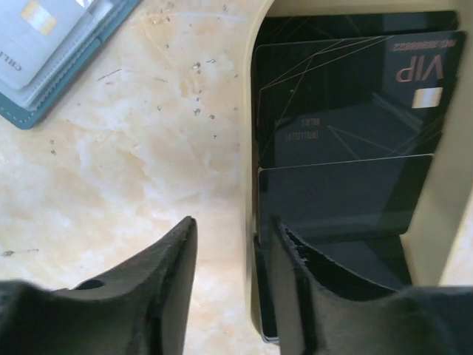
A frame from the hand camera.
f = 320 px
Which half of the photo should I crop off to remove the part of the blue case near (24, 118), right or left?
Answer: Left
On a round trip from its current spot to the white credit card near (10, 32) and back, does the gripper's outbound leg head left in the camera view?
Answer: Yes
